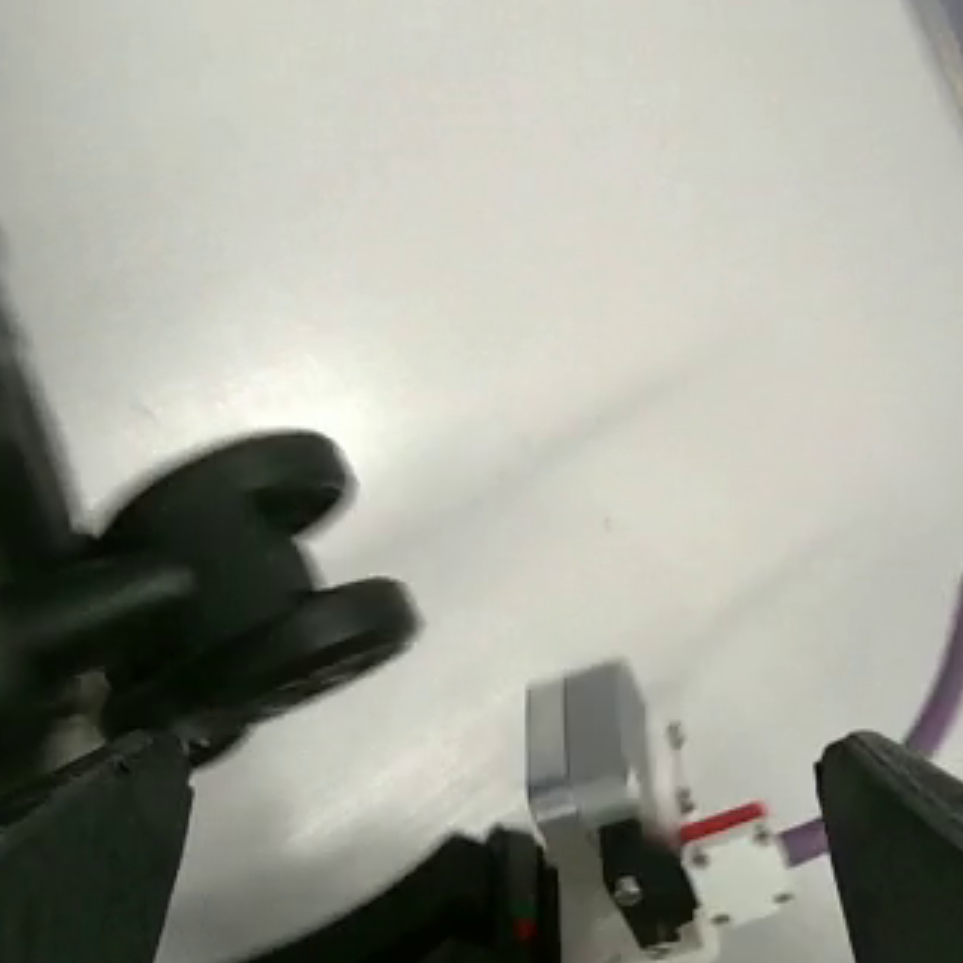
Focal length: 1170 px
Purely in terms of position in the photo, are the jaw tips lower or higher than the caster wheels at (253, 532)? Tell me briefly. In the photo, the jaw tips appear lower than the caster wheels at (253, 532).
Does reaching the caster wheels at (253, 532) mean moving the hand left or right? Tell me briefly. The caster wheels at (253, 532)? left.
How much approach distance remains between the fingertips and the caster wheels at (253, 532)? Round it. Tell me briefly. Around 5 cm forward.
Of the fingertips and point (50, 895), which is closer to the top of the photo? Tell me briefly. The fingertips are nearer the top of the photo than point (50, 895).
